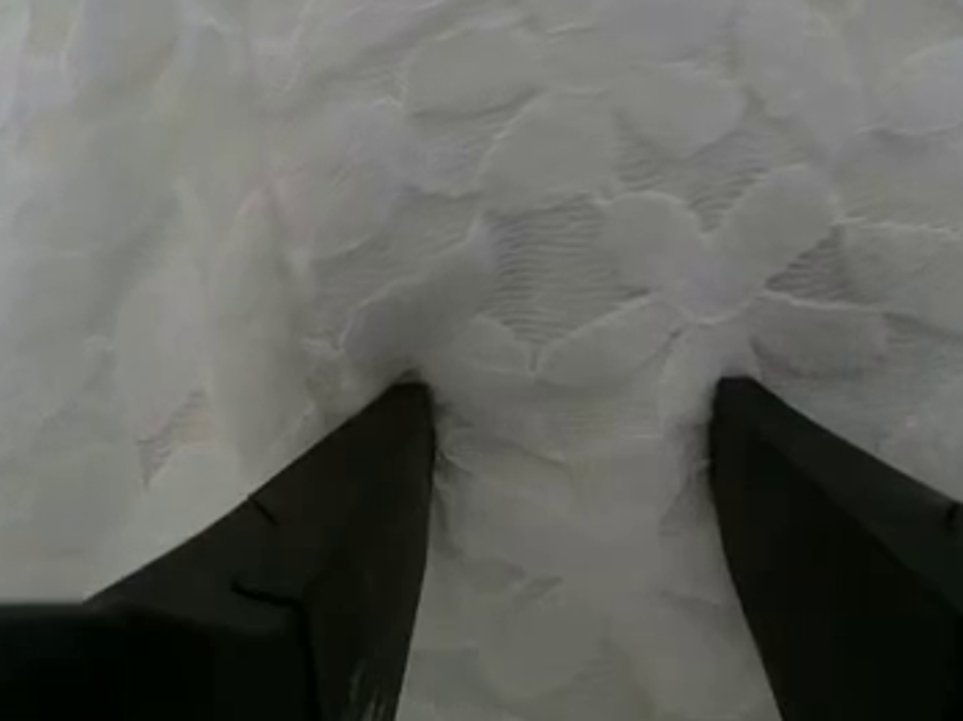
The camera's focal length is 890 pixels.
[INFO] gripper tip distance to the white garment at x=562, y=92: 1.7 inches
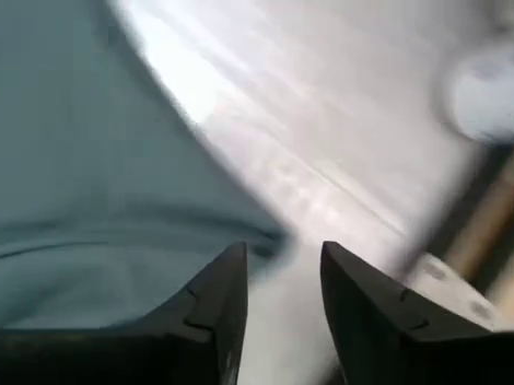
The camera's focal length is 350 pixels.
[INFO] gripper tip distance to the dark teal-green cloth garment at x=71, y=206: 7.2 inches
